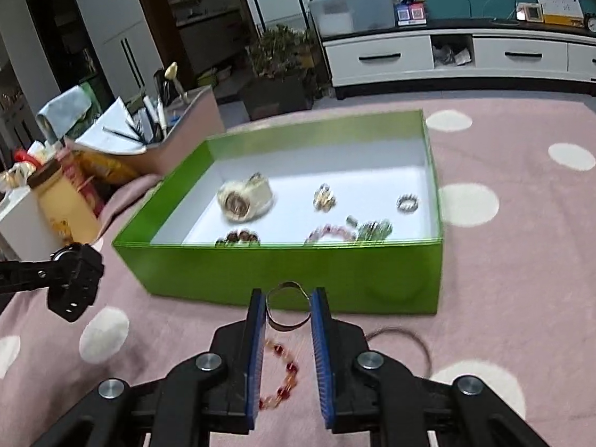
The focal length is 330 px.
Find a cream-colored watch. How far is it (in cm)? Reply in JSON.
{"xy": [243, 202], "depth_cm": 35.8}
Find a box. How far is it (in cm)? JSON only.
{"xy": [373, 158], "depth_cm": 37.0}
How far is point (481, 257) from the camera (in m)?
0.239
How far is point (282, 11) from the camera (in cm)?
186.1
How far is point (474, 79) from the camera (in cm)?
151.9
